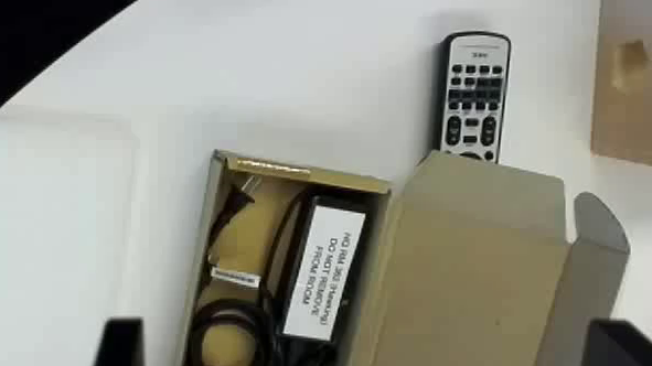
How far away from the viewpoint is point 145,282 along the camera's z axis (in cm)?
58.5

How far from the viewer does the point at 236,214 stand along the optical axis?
0.596m

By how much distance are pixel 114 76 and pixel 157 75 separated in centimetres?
3.0

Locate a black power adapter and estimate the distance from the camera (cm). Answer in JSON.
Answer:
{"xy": [323, 272], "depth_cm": 59.1}

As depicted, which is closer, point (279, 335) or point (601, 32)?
point (279, 335)

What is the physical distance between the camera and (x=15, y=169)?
542mm

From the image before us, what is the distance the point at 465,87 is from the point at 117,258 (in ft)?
0.921

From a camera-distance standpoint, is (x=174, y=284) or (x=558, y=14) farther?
(x=558, y=14)

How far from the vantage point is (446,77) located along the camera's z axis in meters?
0.611

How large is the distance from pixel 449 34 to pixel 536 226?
0.156 metres

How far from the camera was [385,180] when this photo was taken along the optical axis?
0.631 m

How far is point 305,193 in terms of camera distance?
1.948 feet

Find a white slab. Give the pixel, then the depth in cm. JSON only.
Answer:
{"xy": [41, 265], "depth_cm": 55.8}

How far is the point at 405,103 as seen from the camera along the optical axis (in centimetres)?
62.6

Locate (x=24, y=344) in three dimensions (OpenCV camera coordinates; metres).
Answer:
(-0.221, 0.118, 0.564)

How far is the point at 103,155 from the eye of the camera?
0.559 metres

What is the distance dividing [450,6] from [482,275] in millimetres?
201

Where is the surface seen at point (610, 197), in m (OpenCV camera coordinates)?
(0.225, 0.014, 0.693)
